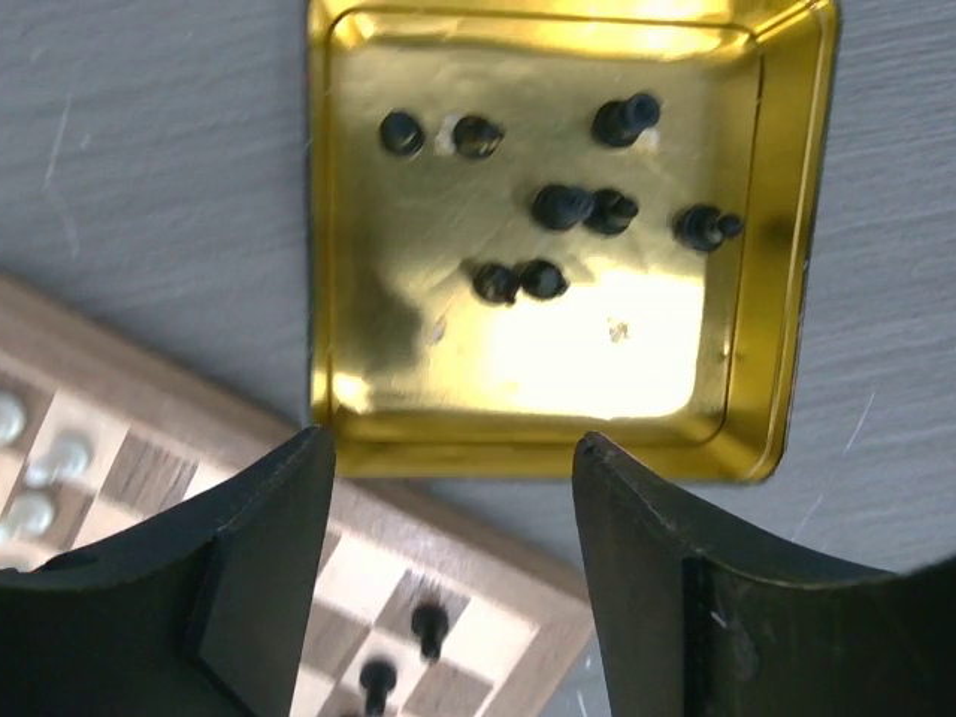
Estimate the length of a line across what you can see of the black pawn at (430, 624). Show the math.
Real size ≈ 2.1 cm
Endpoints: (430, 604), (430, 660)
Apparent size = 660 - 604 = 56 px
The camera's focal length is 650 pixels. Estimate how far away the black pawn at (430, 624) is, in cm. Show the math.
Depth = focal length * real size / apparent size = 650 * 2.1 / 56 = 24.4 cm
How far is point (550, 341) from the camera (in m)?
0.272
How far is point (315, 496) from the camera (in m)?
0.132
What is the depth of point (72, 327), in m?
0.248
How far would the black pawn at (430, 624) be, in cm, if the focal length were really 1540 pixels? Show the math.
Depth = focal length * real size / apparent size = 1540 * 2.1 / 56 = 57.8 cm
